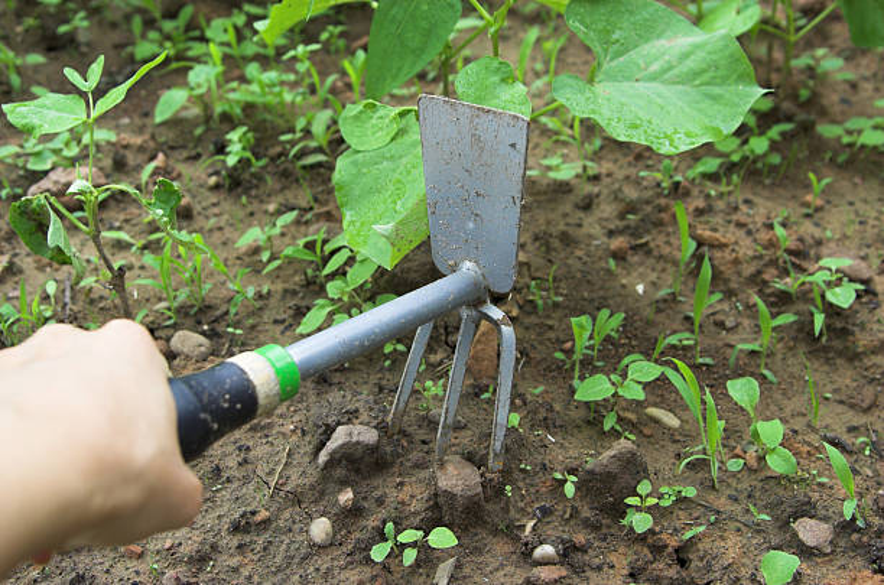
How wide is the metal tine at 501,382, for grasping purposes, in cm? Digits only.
0.8
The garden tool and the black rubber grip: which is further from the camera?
garden tool
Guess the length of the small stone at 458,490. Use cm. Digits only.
4.0
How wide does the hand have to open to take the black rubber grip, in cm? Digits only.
3.6
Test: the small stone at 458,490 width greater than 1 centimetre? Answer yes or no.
yes
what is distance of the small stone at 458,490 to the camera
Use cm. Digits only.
71.4
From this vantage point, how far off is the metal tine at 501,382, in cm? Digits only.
70.0
